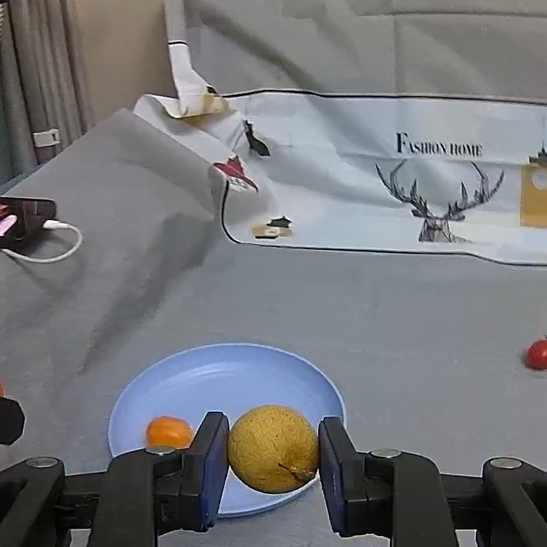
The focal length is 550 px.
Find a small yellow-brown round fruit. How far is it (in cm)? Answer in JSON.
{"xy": [273, 454], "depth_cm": 13.1}
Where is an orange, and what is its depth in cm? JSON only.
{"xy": [164, 431], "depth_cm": 42.2}
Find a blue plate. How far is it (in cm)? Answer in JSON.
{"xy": [233, 378], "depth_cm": 50.8}
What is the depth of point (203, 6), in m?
0.775
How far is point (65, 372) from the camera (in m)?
0.463
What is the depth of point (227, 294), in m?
0.647
